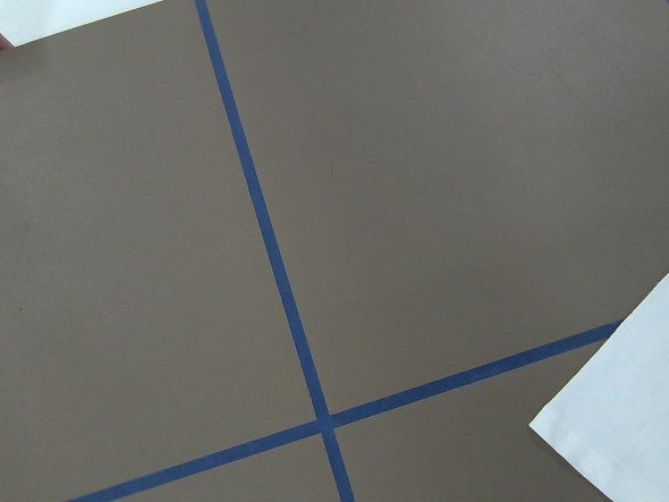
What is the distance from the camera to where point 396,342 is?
0.408 m

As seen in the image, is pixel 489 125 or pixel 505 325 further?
pixel 489 125

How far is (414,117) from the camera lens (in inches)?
17.74

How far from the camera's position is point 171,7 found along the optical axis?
0.486 meters

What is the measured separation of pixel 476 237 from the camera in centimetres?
42.4

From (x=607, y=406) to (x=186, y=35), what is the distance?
46.6 centimetres

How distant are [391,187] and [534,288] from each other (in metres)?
0.139

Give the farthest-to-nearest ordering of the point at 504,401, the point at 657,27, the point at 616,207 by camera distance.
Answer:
the point at 657,27 > the point at 616,207 > the point at 504,401

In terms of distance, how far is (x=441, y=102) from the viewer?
17.81 inches

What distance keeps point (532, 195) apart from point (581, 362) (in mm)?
136

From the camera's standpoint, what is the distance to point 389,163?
442 millimetres

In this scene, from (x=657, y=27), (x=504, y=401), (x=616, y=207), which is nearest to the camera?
(x=504, y=401)

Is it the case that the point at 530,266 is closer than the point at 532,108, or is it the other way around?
the point at 530,266

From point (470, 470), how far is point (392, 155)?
254 millimetres

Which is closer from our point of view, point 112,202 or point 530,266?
point 530,266

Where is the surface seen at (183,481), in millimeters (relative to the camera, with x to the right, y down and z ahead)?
(-113, 172, 392)

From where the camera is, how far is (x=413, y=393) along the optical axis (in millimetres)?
399

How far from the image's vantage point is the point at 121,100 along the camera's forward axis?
466 mm

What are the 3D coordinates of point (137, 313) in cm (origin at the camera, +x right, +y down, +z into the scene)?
(-15.7, 5.0, 42.2)

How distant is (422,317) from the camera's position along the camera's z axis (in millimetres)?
412

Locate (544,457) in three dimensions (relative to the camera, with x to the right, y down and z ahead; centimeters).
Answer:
(15.5, 15.2, 38.4)

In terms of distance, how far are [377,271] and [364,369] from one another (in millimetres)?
78

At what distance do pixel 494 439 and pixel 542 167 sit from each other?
0.723 ft
